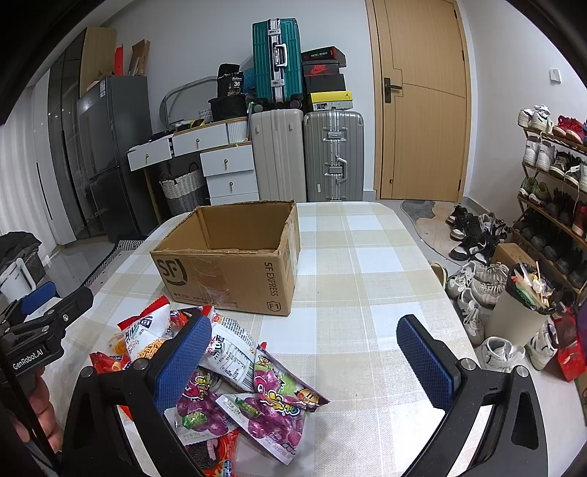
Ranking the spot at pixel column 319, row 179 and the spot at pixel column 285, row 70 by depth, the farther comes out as the spot at pixel column 319, row 179.
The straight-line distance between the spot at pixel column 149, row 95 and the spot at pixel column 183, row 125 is 0.90 m.
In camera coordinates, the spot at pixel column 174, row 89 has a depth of 1.45 m.
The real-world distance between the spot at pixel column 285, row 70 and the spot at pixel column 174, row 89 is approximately 1.21 m.
